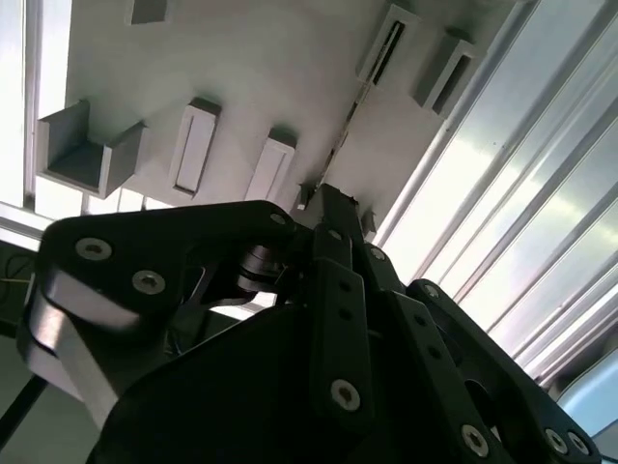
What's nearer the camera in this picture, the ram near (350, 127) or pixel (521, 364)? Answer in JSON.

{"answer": "ram near (350, 127)"}

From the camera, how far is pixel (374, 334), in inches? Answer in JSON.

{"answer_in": 3.8}

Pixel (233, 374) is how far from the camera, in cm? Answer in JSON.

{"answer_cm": 6.8}

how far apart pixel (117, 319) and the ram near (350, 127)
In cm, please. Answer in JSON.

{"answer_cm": 18.1}

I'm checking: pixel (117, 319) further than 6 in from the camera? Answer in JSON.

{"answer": false}

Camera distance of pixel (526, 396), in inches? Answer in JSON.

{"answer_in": 3.5}

